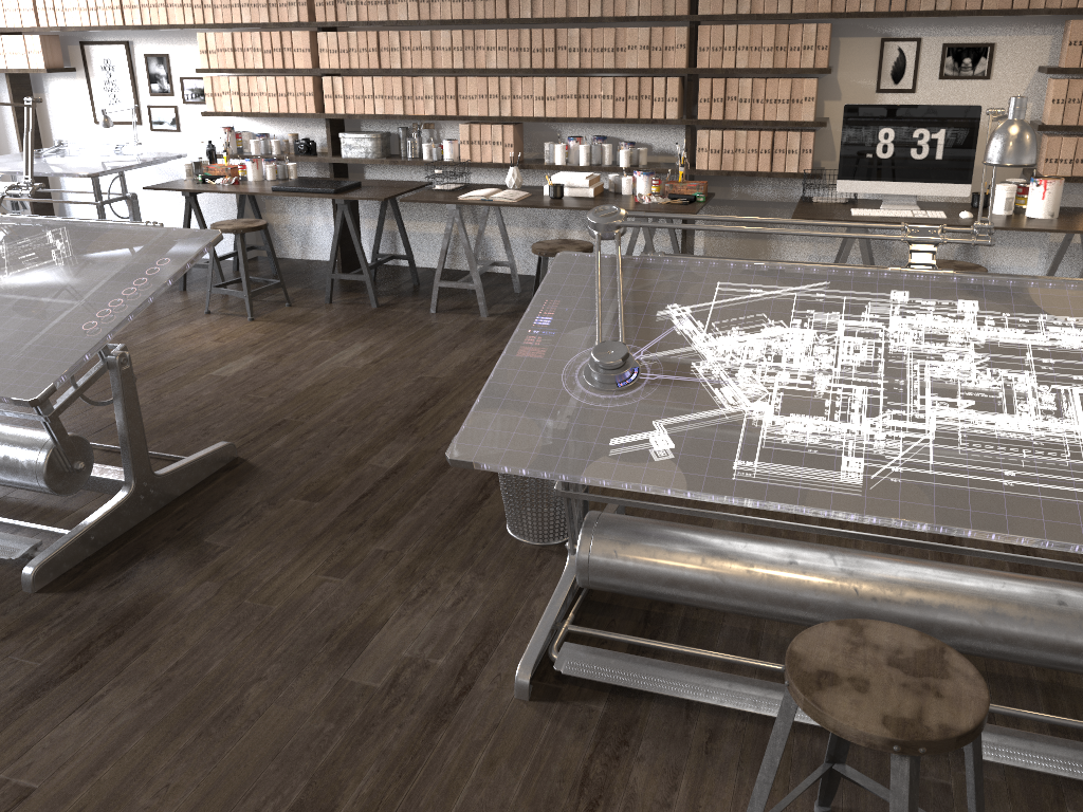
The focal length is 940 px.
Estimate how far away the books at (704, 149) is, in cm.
533.5
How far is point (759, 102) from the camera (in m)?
5.127
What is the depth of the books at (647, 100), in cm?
534.8
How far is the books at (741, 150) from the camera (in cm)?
527.3
